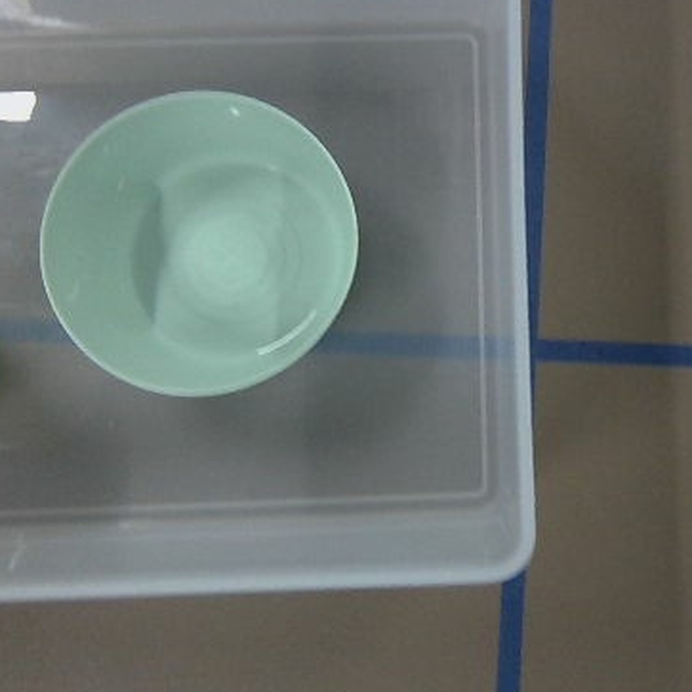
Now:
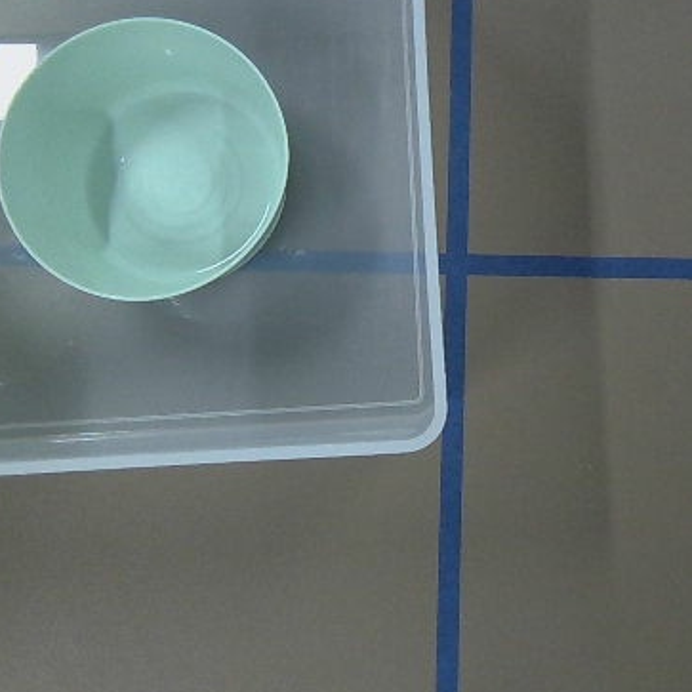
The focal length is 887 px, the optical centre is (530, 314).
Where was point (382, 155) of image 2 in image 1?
[448, 232]
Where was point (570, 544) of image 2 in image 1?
[644, 655]
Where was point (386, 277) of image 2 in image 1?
[453, 363]
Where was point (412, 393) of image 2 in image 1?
[477, 489]
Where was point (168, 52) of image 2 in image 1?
[226, 122]
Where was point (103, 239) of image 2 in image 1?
[149, 317]
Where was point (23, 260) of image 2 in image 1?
[62, 338]
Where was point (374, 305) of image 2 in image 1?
[438, 394]
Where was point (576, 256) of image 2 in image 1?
[653, 344]
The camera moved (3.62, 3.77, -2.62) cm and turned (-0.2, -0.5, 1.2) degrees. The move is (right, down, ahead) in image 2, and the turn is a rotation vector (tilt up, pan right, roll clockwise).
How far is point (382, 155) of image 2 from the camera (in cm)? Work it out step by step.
Same point in image 1: (448, 232)
Lens distortion: small
With the camera's turn undone = (448, 232) rotated by (0.2, 0.5, -1.2) degrees = (454, 231)
Parallax in y = 231 - 155 = 76 px
Pixels from centre = 231 - 314 = -83 px
Depth = (focal length * move down - pixels from centre * move ahead) / parallax = (887 * 3.77 - (-83) * (-2.62)) / 76 = (3343.99 - 217.46) / 76 = 3126.53 / 76 = 41.1 cm
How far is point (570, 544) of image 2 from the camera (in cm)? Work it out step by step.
Same point in image 1: (644, 655)
Lens distortion: small
With the camera's turn undone = (644, 655) rotated by (0.2, 0.5, -1.2) degrees = (659, 649)
Parallax in y = 649 - 544 = 105 px
Pixels from centre = 649 - 314 = 335 px
Depth = (focal length * move down - pixels from centre * move ahead) / parallax = (887 * 3.77 - 335 * (-2.62)) / 105 = (3343.99 - (-877.7)) / 105 = 4221.69 / 105 = 40.2 cm
